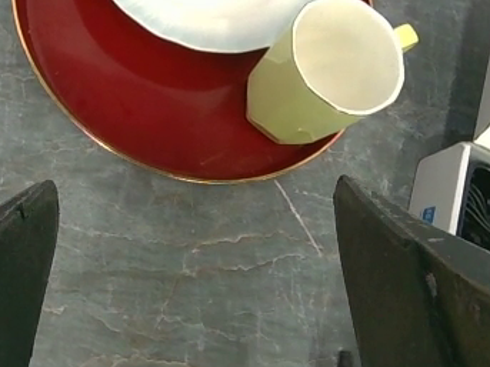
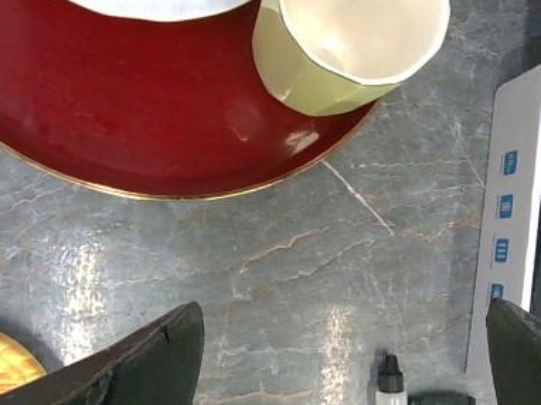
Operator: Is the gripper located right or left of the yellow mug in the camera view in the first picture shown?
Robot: Left
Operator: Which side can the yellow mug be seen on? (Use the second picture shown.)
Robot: Right
